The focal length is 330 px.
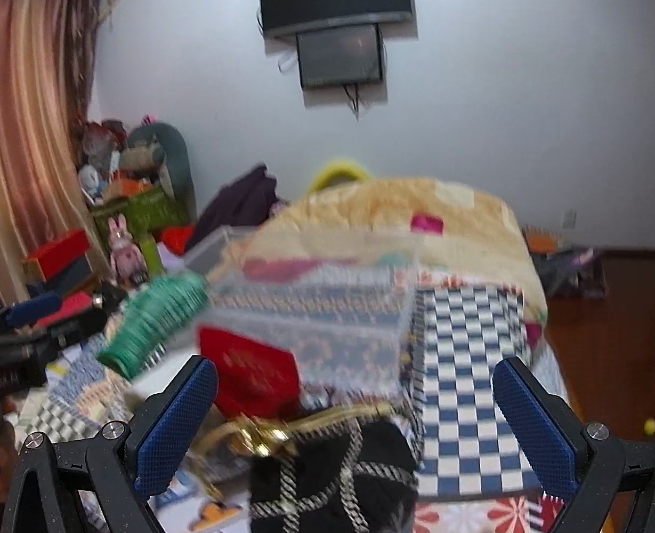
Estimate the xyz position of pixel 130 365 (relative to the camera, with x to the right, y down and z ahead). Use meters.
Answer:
(-0.152, 0.074, 0.211)

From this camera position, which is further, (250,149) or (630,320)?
(250,149)

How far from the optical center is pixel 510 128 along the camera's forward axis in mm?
1339

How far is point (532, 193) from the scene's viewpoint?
57.50 inches

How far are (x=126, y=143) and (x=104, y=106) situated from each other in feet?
1.480

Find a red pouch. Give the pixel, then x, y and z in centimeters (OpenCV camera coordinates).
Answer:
(249, 370), at (-4.9, 6.4, 19.4)

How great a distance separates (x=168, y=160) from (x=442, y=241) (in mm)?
1579

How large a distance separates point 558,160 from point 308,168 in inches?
52.40

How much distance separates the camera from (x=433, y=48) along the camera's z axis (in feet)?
4.089

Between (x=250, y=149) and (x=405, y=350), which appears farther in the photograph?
(x=250, y=149)

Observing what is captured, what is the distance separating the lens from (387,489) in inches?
5.93

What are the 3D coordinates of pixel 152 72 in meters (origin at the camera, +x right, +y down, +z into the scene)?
(-1.091, -1.170, 1.550)

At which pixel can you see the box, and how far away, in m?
(309, 300), 0.382 m

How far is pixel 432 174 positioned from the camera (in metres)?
1.551

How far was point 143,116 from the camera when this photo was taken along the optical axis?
66.69 inches

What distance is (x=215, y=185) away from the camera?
5.993 feet

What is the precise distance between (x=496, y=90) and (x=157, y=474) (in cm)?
172.4

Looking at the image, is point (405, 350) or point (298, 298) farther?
point (298, 298)

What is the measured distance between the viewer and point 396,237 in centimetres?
34.3

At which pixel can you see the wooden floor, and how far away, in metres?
(624, 310), 1.076 metres
